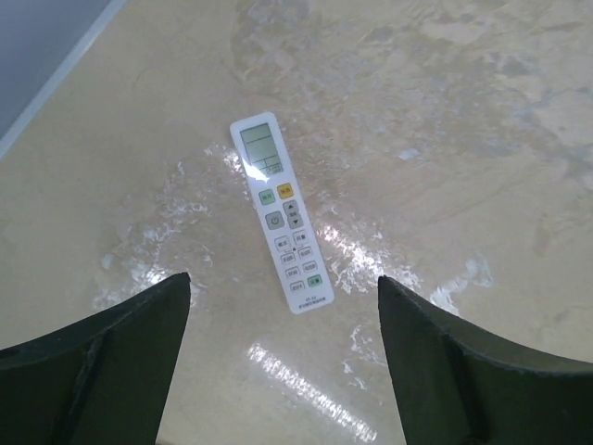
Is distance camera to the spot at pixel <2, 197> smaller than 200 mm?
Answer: no
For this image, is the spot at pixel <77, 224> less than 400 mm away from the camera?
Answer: yes
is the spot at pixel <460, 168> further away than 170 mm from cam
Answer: yes
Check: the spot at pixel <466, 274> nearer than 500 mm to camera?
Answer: yes
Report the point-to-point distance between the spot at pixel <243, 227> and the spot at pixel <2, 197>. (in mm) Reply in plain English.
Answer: About 185 mm apart.
